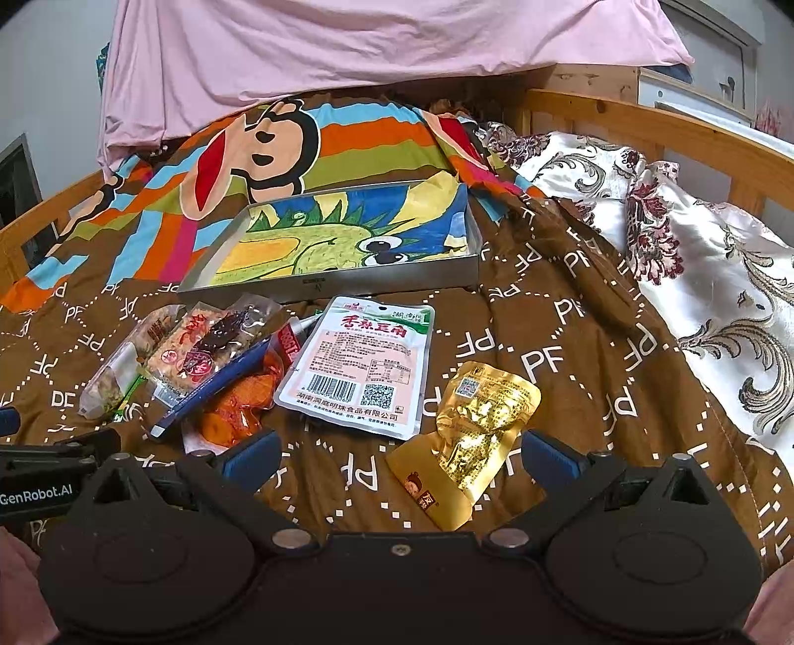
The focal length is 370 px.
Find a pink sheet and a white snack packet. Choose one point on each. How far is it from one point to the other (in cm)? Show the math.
Pink sheet: pixel (186, 63), depth ≈ 67.4 cm
White snack packet: pixel (360, 372), depth ≈ 26.8 cm
Gap across the image ≈ 97.6 cm
Depth gap = 67.4 − 26.8 = 40.6 cm
Total distance = √(gap across the image² + depth gap²) = √(97.6² + 40.6²) = 105.7 cm
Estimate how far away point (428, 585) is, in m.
0.047
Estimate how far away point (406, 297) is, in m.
0.364
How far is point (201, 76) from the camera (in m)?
0.691
